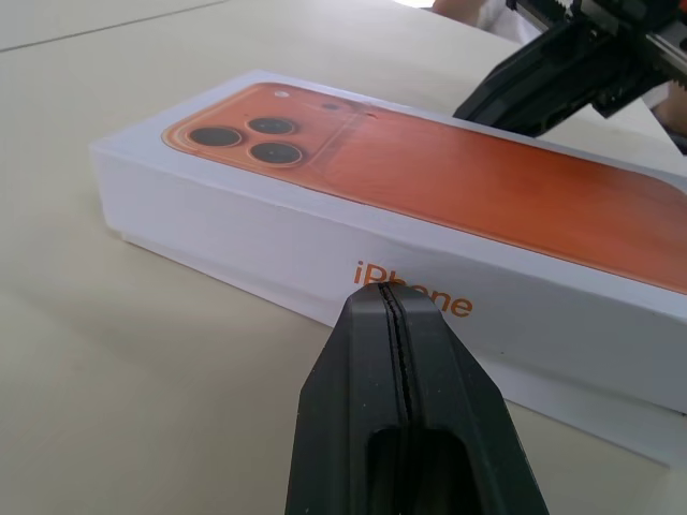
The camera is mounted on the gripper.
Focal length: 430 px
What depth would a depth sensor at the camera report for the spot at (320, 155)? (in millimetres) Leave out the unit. 123
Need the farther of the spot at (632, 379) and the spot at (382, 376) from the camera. spot at (632, 379)
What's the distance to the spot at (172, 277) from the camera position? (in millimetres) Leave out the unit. 127
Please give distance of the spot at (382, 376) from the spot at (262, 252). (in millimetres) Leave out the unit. 58
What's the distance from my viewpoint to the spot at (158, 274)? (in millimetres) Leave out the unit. 126
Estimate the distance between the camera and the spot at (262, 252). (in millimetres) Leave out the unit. 111
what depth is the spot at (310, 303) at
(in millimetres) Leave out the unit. 117
